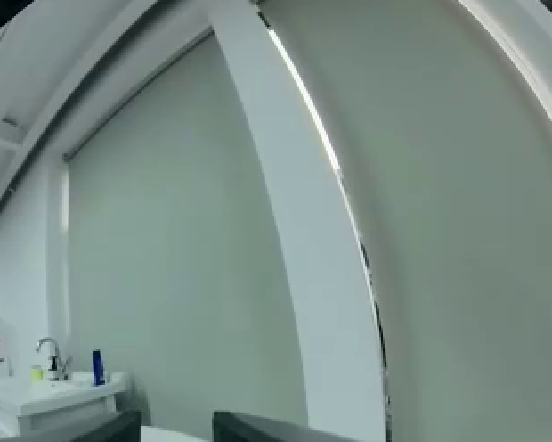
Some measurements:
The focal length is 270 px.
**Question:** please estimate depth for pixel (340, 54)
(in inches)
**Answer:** 44.6 inches

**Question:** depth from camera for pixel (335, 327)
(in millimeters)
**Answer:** 740 millimeters

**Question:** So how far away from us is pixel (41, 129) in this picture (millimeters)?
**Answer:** 1604 millimeters

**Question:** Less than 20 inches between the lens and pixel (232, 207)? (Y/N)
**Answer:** N

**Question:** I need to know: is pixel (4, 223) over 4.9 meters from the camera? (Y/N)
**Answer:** N

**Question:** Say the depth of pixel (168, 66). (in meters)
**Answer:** 1.529 meters

